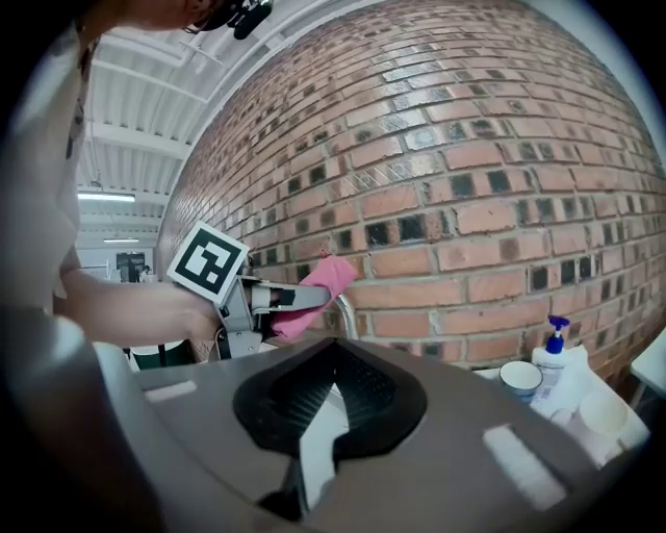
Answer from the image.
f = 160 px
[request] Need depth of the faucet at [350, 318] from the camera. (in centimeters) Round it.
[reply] 25 cm.
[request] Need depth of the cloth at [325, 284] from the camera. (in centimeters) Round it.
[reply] 23 cm.
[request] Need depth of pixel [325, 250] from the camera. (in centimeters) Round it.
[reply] 36 cm.
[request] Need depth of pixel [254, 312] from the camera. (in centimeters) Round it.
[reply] 16 cm.
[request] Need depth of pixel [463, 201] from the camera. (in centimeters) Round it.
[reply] 22 cm.
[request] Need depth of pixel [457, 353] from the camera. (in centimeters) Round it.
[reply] 23 cm.
